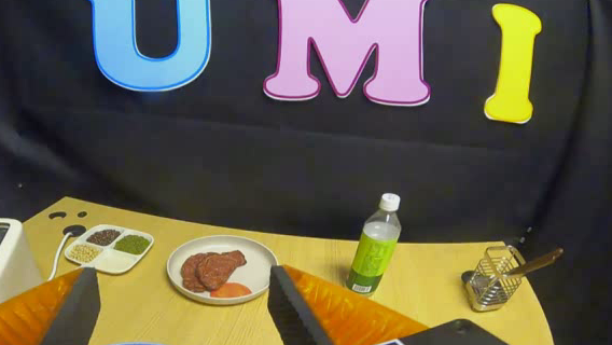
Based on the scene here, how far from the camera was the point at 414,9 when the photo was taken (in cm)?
61.0

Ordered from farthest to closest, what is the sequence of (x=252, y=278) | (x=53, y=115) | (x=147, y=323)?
(x=53, y=115) > (x=252, y=278) > (x=147, y=323)

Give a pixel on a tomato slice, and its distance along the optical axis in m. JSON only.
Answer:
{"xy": [233, 290], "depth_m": 0.559}

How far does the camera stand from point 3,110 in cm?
71.9

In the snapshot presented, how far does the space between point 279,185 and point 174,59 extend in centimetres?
38.6

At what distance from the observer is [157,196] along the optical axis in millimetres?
806

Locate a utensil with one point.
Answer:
[495, 279]

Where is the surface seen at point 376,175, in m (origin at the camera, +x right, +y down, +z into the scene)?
(0.154, 0.009, 0.757)

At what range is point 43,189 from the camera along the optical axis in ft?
2.72

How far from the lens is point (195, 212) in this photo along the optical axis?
81.4cm

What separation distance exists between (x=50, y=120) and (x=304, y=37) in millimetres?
693

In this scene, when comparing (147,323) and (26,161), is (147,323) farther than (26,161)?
No

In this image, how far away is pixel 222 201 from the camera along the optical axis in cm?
79.7

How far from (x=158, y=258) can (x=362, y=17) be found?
0.66 m

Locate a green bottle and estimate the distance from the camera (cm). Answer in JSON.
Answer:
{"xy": [374, 248], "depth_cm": 53.6}

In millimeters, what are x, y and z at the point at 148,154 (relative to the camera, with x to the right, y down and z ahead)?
(-364, -44, 761)

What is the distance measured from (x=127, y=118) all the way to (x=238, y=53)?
0.32 m

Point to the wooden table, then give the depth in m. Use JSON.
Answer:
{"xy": [436, 294], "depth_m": 0.593}

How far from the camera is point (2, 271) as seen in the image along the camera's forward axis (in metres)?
0.29

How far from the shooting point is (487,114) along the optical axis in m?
0.70

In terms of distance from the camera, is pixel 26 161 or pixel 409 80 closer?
pixel 409 80
